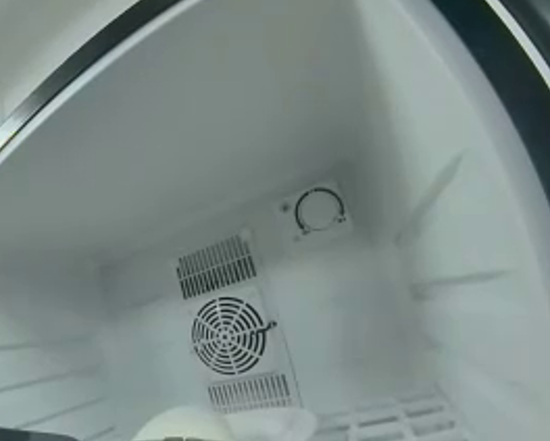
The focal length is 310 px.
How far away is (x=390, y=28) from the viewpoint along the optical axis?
0.120m

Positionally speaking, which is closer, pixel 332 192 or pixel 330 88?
pixel 330 88

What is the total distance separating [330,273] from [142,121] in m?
0.204

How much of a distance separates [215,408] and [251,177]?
23.9 centimetres

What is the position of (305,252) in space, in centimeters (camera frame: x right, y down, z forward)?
(2.9, 3.0, 30.2)

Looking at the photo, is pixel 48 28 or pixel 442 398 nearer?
pixel 442 398

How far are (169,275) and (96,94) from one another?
22.6 cm

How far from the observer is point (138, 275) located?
1.115 feet

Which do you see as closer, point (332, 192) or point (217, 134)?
point (217, 134)

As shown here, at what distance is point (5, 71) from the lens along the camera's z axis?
4.100 feet

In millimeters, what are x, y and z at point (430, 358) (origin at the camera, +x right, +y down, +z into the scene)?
(126, 102, 231)

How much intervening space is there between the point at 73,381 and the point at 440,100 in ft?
1.241

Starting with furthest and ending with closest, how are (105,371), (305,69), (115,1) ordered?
(115,1) > (105,371) > (305,69)

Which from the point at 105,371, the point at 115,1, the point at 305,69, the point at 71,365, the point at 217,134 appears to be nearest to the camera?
the point at 305,69

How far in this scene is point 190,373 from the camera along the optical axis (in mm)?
301

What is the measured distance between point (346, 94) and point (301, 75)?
39mm

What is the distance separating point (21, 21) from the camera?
4.193 ft

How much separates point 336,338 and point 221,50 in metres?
0.243

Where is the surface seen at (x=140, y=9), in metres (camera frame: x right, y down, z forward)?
(-0.059, -0.107, 0.135)

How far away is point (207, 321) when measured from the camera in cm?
30.5

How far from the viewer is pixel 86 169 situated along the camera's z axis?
0.196 m

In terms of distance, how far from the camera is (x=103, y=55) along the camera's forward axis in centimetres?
13.7

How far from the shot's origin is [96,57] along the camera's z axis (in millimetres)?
138
